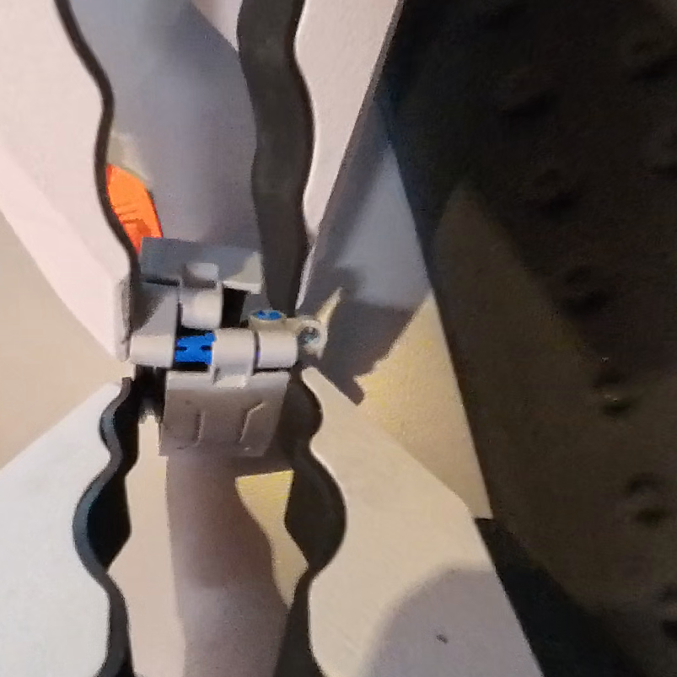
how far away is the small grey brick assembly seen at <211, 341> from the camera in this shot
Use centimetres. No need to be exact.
12 cm or so.
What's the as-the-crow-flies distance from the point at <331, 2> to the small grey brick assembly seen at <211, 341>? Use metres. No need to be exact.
Just about 0.06 m.
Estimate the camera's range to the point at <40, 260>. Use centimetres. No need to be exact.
Somewhere near 10 cm.
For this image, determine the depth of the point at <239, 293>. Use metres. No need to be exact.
The camera is 0.14 m from the point at <239, 293>.
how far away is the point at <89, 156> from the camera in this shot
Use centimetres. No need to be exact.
Looks like 9 cm.
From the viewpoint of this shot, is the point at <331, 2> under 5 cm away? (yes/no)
no
